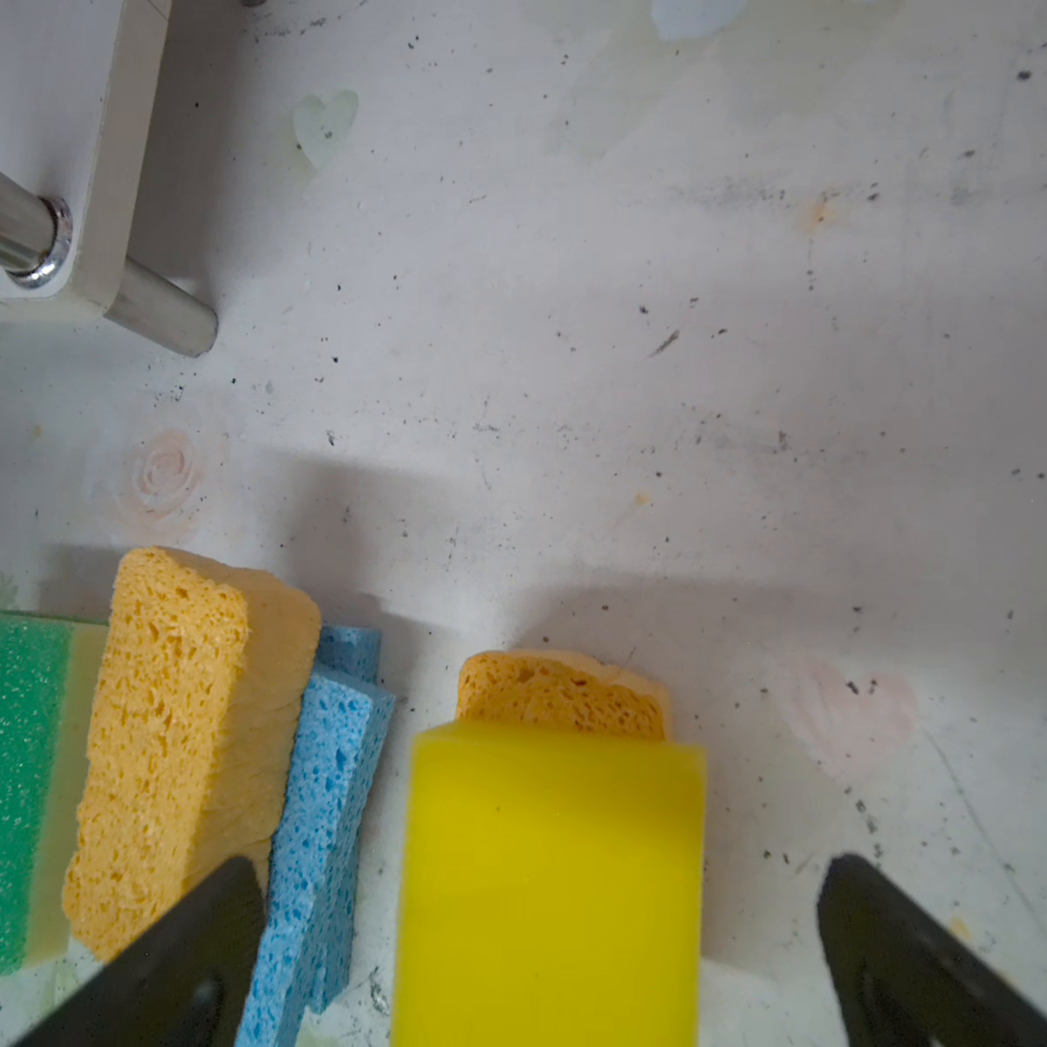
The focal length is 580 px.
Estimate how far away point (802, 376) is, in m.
0.185
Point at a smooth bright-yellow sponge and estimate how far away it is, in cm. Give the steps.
Pixel: (554, 826)
Edge pixels: (402, 883), (700, 894)
Span in the image = sqrt((700 - 402)^2 + (894 - 883)^2) = 298 px
Actual span: about 6.8 cm
Depth = focal length * actual span / span in the image = 580 * 6.8 / 298 = 13.2 cm
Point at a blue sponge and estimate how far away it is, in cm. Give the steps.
Pixel: (345, 707)
Edge pixels: (272, 853), (356, 868)
Span in the image = sqrt((356 - 272)^2 + (868 - 853)^2) = 85 px
Actual span: about 2.7 cm
Depth = focal length * actual span / span in the image = 580 * 2.7 / 85 = 18.4 cm
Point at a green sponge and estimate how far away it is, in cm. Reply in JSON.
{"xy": [13, 667], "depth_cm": 21.7}
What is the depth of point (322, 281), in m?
0.245
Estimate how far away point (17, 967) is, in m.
0.205
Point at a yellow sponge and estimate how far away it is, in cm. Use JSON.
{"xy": [211, 645], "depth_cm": 16.8}
